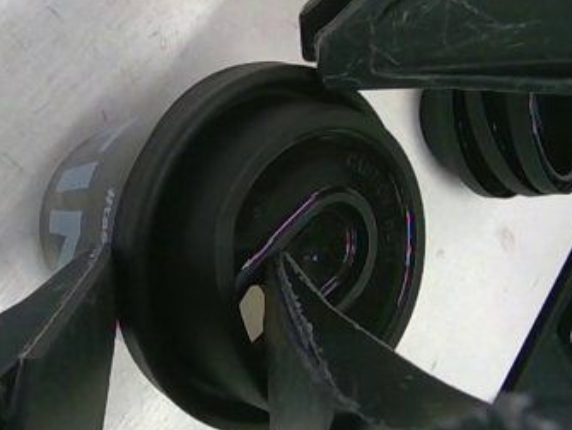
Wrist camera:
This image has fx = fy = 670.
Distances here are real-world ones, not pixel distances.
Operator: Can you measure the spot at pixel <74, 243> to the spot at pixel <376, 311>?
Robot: 8.7 cm
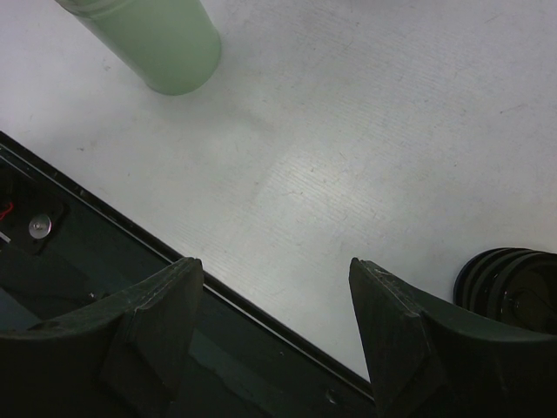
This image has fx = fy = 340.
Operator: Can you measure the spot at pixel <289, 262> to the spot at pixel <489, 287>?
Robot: 17.3 cm
